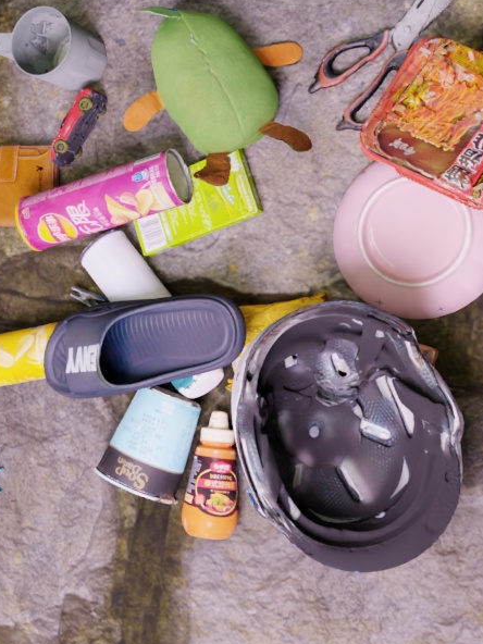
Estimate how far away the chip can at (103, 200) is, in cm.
120.6
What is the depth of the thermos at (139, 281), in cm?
120.9
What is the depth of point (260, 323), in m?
1.140
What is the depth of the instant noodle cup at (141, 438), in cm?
119.7
